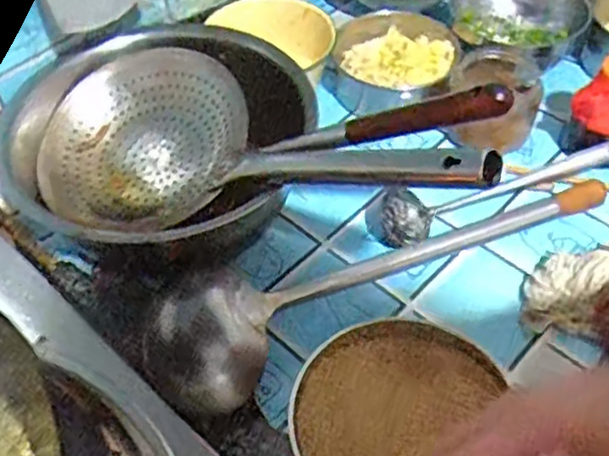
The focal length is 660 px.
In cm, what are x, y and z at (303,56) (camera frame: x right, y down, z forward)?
(-0.1, -19.9, 77.0)

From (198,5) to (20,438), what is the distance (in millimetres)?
501

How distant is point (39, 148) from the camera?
598mm

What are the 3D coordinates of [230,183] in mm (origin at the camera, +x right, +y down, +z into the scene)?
(-62, -37, 555)

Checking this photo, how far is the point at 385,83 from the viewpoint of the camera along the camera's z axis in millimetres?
705

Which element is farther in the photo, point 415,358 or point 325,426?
point 415,358

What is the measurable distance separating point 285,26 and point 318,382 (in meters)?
0.452

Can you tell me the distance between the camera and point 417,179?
1.341 ft

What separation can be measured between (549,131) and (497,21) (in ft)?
0.550

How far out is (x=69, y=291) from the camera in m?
0.598

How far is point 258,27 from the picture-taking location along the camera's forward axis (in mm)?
776

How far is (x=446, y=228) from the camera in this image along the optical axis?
24.98 inches

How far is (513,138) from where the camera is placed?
69.0cm

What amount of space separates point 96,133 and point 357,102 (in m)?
0.272

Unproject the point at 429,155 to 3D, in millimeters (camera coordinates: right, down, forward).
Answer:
(75, -43, 398)

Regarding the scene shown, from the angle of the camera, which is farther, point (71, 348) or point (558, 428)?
point (71, 348)

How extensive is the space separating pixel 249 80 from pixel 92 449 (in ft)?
1.172

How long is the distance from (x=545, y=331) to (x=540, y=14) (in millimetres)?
397

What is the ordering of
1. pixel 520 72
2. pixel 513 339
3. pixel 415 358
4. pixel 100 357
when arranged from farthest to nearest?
pixel 520 72, pixel 513 339, pixel 100 357, pixel 415 358

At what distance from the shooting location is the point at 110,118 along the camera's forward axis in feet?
2.145

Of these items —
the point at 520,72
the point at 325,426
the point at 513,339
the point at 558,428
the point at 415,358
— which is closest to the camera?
the point at 558,428

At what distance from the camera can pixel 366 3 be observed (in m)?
0.811

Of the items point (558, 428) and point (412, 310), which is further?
point (412, 310)
